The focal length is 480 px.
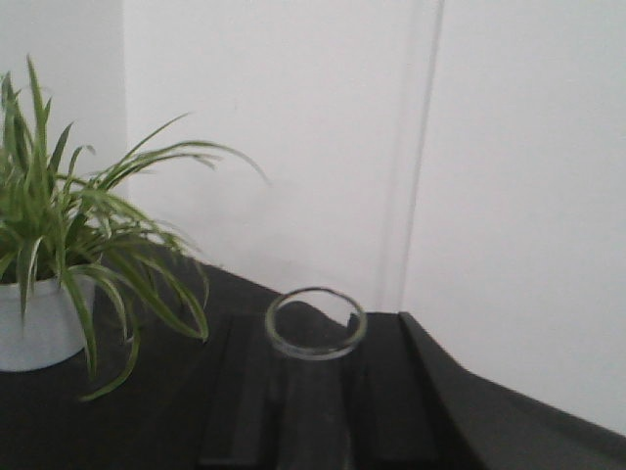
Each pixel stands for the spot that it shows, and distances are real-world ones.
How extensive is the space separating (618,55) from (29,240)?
0.706 metres

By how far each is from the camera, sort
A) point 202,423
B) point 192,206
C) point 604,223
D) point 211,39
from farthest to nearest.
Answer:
point 192,206 → point 211,39 → point 604,223 → point 202,423

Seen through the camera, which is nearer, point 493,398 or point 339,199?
point 493,398

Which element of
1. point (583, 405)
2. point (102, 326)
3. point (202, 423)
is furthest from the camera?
point (102, 326)

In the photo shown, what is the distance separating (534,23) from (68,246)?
0.643 meters

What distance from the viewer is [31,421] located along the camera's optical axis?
1.802ft

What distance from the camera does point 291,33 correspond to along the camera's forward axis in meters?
0.805

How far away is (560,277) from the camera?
619mm

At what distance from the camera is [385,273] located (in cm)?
77.2

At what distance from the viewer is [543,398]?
65.8 cm

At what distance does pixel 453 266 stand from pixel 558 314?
5.75 inches

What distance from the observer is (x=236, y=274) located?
99.3 centimetres

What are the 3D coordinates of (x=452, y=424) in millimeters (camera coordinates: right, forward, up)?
(21, 74, -31)

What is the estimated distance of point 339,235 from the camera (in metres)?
0.814

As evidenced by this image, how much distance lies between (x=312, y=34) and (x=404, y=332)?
0.748 m

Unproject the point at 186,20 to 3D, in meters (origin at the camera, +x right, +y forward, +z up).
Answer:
(-0.249, 0.953, 0.390)

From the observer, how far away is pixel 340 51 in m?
0.755

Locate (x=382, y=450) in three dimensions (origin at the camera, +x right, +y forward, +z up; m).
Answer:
(0.011, 0.075, -0.036)

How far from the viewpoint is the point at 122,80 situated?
3.636 ft

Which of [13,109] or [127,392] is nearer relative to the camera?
[127,392]

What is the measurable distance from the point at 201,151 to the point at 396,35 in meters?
0.469

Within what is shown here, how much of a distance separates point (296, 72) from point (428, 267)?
1.265 ft
